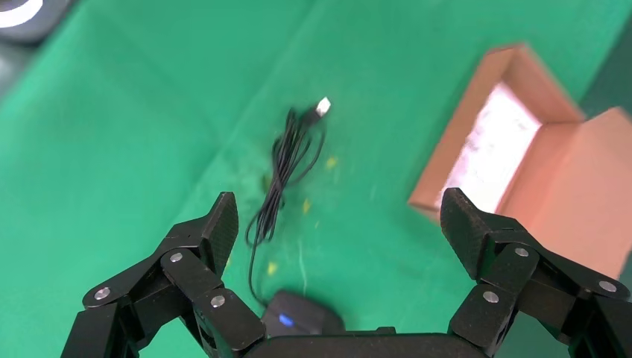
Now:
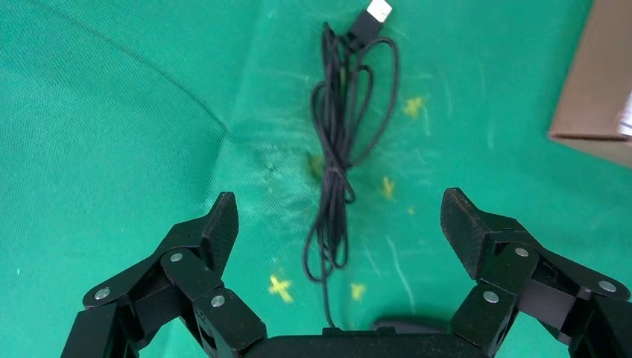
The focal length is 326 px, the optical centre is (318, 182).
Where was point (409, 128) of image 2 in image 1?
[325, 175]
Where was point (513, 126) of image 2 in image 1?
[387, 190]
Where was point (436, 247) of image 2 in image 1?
[327, 253]
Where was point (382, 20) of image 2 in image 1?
[322, 115]
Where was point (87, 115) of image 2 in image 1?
[147, 118]
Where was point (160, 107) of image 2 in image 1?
[189, 124]
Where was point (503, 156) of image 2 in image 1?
[378, 207]
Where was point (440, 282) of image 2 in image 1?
[325, 277]
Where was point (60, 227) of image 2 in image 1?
[107, 175]
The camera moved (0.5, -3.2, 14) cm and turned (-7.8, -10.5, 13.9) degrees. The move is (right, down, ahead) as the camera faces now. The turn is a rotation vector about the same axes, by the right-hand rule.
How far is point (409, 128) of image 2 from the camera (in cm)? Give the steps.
Match in image 1: (325, 175)
Lens distortion: small
With the camera's turn undone = (325, 175) rotated by (7.8, 10.5, -13.9) degrees = (378, 121)
Disparity in x = 378 − 409 = -31 px
Pixels from centre = 378 − 318 = 60 px
Depth = (focal length × move right − pixels from centre × move ahead) / disparity = (326 × 0.5 − 60 × 14) / (-31) = (163 − 840) / (-31) = -677 / (-31) = 21.8 cm
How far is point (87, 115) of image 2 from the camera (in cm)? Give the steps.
Match in image 1: (147, 118)
Lens distortion: small
With the camera's turn undone = (147, 118) rotated by (7.8, 10.5, -13.9) degrees = (199, 112)
Disparity in x = 199 − 87 = 112 px
Pixels from centre = 199 − 318 = -119 px
Depth = (focal length × move right − pixels from centre × move ahead) / disparity = (326 × 0.5 − (-119) × 14) / 112 = (163 − (-1666)) / 112 = 1829 / 112 = 16.3 cm
